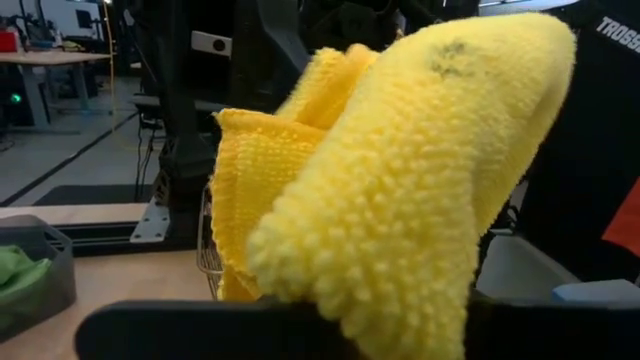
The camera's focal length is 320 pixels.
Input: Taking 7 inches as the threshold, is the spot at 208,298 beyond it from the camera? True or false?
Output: True.
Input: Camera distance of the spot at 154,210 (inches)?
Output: 22.9 inches.
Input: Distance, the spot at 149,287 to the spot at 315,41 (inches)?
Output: 16.4 inches.
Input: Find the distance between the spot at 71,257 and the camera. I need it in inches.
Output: 15.7 inches.
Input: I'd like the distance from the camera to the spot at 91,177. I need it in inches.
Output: 109.9 inches.
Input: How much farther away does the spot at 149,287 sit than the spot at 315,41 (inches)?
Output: 10.2 inches.
